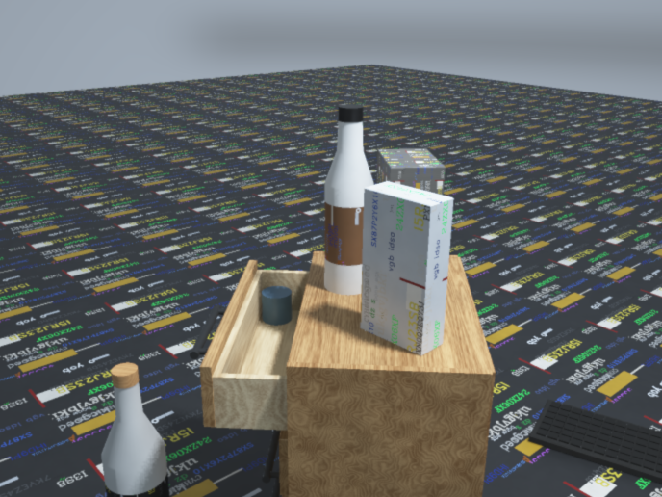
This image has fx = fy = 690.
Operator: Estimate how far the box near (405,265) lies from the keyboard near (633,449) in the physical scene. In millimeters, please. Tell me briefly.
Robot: It comes to 680 millimeters.
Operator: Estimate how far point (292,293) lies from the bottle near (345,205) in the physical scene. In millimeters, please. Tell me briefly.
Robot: It comes to 229 millimeters.
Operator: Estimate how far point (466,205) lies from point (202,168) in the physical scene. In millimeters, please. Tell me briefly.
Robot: It comes to 1137 millimeters.
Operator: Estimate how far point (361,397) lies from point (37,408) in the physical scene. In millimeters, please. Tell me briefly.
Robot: It comes to 799 millimeters.
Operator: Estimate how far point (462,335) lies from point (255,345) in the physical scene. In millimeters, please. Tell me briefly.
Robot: It comes to 292 millimeters.
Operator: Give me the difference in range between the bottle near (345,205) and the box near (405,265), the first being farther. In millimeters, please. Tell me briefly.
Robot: About 117 millimeters.
